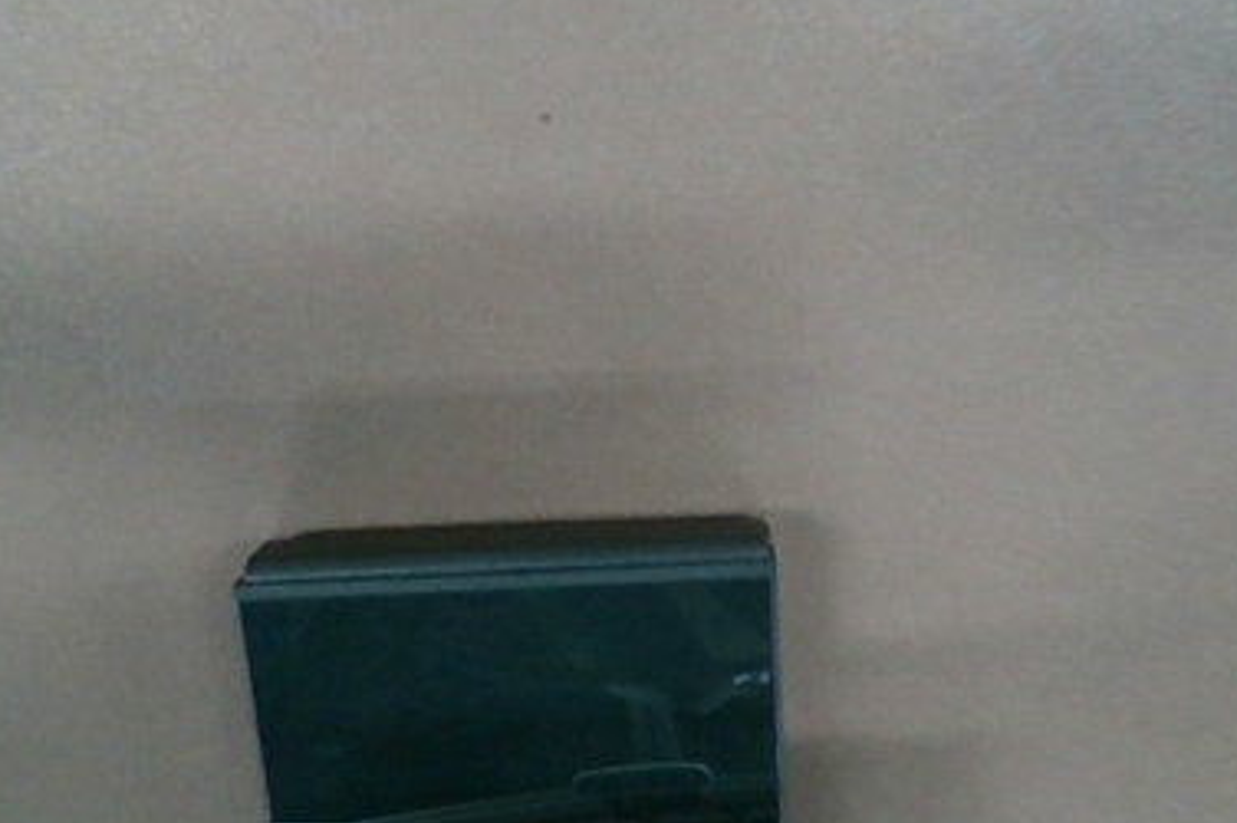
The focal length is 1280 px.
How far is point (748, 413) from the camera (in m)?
0.174
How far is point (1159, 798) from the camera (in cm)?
18.5
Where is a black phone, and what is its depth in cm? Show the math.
Location: (514, 808)
Opposite edges: (271, 817), (777, 801)
Apparent size = sqrt((777 - 271)^2 + (817 - 801)^2) = 506 px
Real size ≈ 6.8 cm
Depth = focal length * real size / apparent size = 1280 * 6.8 / 506 = 17.2 cm
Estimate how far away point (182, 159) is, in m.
0.168
